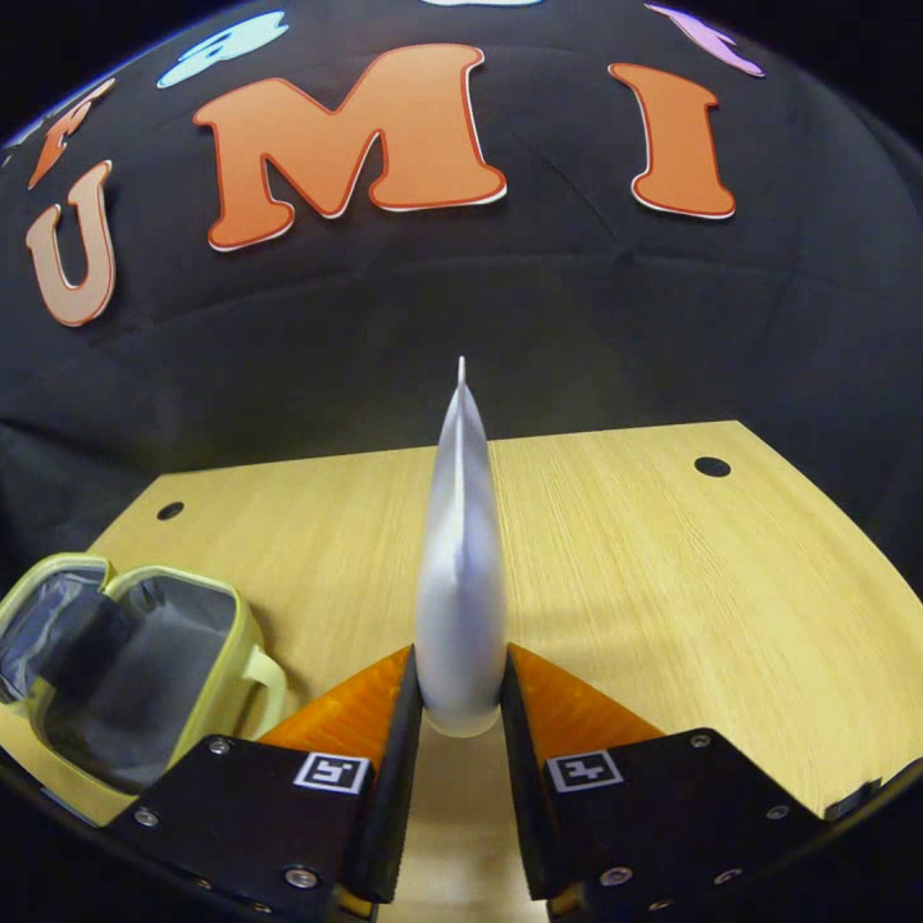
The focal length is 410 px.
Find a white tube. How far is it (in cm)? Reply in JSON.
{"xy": [457, 604], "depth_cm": 10.2}
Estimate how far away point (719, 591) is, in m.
0.326
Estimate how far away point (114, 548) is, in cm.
49.6
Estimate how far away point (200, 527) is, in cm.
52.9
